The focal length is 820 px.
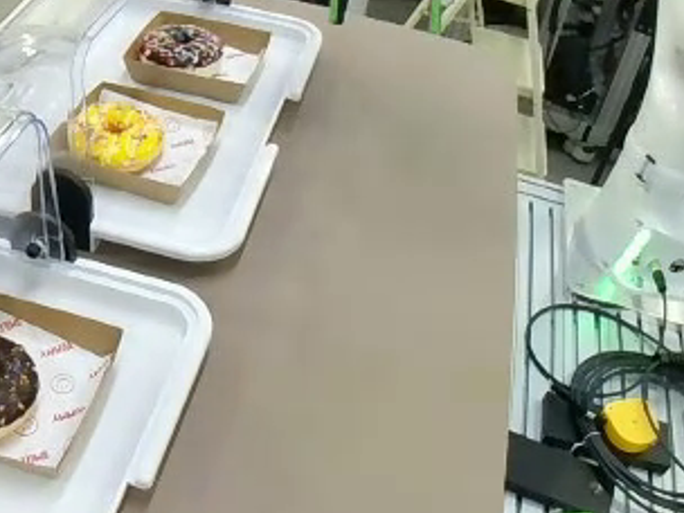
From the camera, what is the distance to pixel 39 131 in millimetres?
543

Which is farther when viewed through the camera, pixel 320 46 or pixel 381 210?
pixel 320 46

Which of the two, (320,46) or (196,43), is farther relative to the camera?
(320,46)

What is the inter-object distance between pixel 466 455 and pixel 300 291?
20.1 cm

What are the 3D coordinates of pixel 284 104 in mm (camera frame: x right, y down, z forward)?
(-62, -169, 897)

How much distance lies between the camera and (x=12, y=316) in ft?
1.938

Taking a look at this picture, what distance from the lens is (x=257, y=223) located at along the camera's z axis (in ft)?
2.454

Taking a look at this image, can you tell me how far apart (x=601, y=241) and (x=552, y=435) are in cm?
30.8

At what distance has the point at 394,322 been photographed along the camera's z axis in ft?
2.273

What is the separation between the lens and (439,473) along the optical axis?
59.3 centimetres

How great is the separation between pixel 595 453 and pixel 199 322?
0.437 m

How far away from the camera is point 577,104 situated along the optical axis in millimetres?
2652

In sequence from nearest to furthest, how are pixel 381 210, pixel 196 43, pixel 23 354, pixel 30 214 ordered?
pixel 23 354, pixel 30 214, pixel 381 210, pixel 196 43

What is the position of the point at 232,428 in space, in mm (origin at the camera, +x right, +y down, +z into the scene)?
(-79, 126, 584)

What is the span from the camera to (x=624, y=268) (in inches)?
39.06

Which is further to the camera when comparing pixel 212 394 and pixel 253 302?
pixel 253 302

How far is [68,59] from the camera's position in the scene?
1.912ft

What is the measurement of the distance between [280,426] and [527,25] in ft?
5.854

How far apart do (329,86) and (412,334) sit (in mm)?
373

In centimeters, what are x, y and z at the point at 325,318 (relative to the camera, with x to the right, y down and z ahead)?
(-1.4, 5.2, 68.2)

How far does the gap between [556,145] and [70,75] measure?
2133mm

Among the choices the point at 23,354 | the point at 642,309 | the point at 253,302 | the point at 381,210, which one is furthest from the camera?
the point at 642,309

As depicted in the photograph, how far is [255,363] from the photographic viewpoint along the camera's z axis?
24.88 inches
